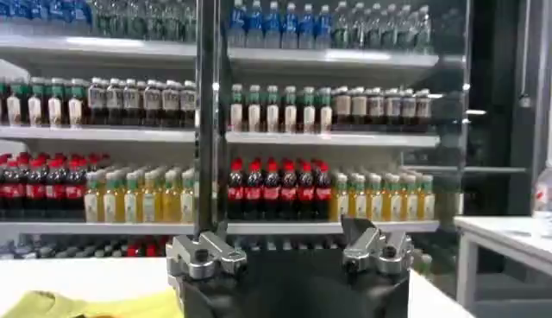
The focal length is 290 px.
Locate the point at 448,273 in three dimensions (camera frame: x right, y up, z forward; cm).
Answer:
(68.1, -43.9, 114.4)

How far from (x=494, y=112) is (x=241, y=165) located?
1957 millimetres

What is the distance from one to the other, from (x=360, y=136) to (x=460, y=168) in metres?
0.39

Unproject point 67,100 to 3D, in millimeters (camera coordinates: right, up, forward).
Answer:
(-833, 251, 1112)

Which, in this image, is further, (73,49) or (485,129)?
(485,129)

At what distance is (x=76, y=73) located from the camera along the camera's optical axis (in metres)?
1.35

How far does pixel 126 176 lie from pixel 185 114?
0.35 m

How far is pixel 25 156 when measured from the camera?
47.60 inches

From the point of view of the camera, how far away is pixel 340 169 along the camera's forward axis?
1.45 m

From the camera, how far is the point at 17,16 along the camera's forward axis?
1104mm

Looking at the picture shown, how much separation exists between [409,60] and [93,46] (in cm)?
128.9

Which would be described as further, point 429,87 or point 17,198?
point 429,87

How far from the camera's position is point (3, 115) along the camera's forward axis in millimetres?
1102

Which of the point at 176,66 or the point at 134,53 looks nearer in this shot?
the point at 134,53

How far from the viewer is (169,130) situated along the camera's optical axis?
1.12 m

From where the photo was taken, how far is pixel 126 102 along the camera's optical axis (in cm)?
112.7

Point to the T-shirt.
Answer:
[95,304]

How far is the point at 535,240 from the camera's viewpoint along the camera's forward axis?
0.79 metres
